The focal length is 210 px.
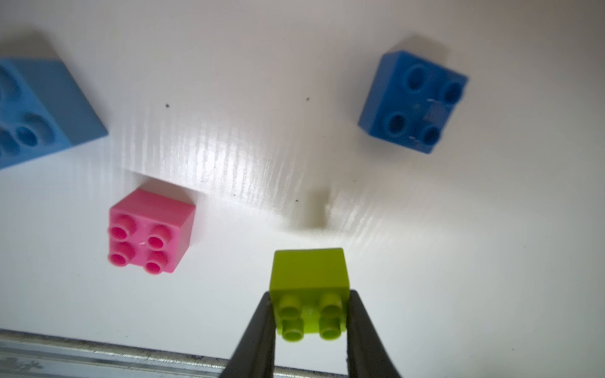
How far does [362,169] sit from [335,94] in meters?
0.04

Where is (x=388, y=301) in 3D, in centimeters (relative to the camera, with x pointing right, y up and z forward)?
(6.6, -8.5, 16.7)

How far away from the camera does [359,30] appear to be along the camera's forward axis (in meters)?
0.09

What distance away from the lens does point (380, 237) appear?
0.14 m

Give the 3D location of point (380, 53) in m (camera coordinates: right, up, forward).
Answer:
(0.035, 0.057, 0.098)

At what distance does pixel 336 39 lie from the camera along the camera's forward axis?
0.309ft

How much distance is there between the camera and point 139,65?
9.1 centimetres

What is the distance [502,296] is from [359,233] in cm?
14.4

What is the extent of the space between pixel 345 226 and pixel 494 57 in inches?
4.34

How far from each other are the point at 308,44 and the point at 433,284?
17.6 cm

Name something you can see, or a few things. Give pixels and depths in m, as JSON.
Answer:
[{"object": "lime brick", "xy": [308, 281], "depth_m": 0.085}, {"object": "pink brick", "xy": [151, 232], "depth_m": 0.105}, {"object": "dark blue brick", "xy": [413, 100], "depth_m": 0.090}]

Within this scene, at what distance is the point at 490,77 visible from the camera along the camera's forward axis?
0.11 m

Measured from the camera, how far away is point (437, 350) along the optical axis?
201 mm

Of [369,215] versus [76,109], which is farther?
[369,215]

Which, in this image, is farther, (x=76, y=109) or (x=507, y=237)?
(x=507, y=237)

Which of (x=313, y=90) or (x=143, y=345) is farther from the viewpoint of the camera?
(x=143, y=345)

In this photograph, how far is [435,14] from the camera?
9.4 centimetres

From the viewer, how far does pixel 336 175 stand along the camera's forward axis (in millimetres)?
121
